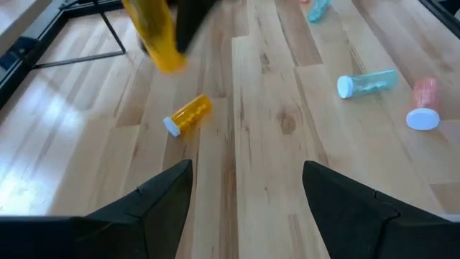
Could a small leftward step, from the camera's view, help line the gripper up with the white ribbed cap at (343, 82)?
No
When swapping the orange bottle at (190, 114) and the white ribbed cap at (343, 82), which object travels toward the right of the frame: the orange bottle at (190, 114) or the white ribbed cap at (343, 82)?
The orange bottle
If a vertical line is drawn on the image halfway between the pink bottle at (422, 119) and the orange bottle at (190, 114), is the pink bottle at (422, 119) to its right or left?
Right
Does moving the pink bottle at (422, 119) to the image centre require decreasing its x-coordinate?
Yes
